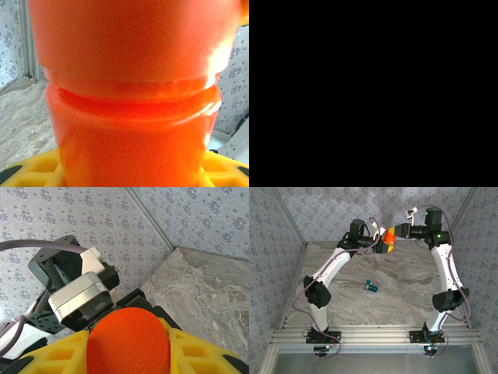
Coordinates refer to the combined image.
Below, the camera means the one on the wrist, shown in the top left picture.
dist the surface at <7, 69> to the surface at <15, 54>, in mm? 64 mm
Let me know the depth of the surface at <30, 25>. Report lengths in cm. Estimated at 56.6 cm.
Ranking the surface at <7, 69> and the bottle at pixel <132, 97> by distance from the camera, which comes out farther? The surface at <7, 69> is further away.
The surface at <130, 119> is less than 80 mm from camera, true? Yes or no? yes
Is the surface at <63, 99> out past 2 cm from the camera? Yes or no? yes
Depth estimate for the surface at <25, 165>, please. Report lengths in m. Maybe 0.064 m.
